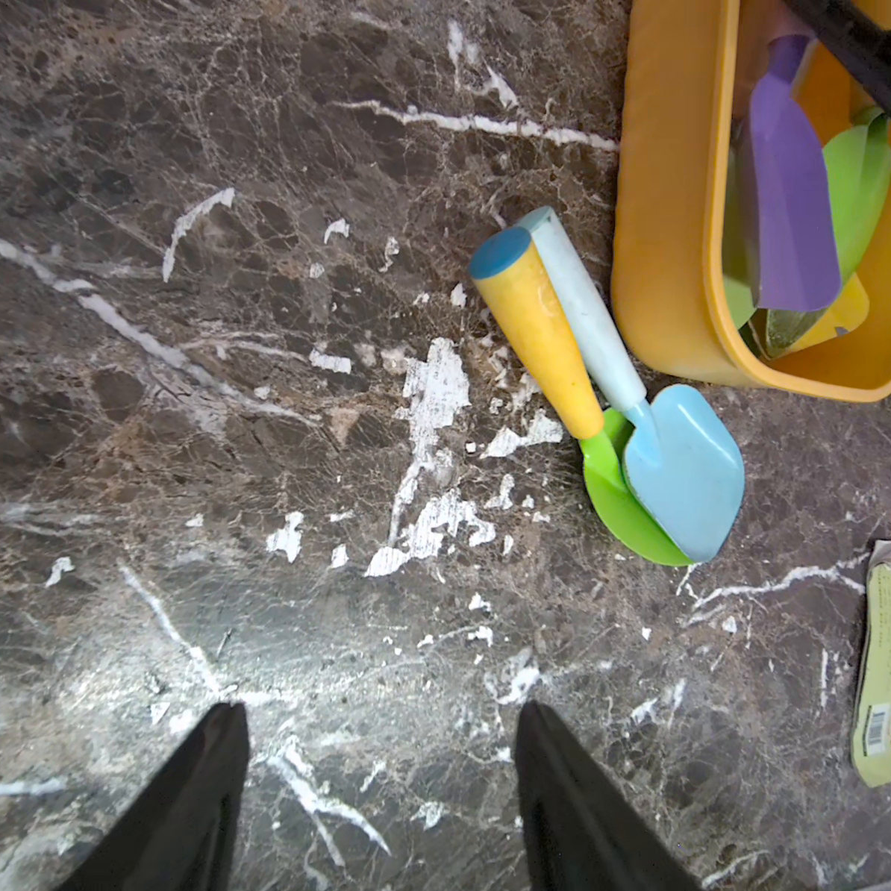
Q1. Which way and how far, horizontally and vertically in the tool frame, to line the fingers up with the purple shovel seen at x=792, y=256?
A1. 0.181 m right / 0.058 m up

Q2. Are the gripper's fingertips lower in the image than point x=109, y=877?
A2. no

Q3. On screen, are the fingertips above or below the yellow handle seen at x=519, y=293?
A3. below

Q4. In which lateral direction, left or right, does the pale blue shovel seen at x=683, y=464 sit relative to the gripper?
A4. right

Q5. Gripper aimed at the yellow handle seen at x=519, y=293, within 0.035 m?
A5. no

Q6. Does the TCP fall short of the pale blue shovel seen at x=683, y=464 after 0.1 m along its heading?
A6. yes

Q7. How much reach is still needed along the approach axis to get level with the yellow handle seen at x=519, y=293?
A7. 0.129 m

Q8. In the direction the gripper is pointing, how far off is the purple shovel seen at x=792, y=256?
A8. 0.169 m

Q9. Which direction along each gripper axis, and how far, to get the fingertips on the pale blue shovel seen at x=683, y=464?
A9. 0.164 m right / 0.043 m down / 0.176 m forward

